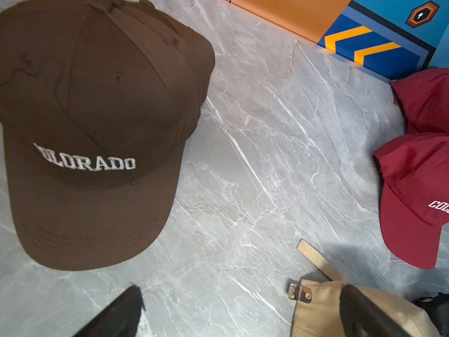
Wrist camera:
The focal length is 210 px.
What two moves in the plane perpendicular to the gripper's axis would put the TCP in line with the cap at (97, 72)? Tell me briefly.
It's 4.1 inches to the left and 3.4 inches up.
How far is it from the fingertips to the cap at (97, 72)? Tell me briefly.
6.7 inches in a straight line.
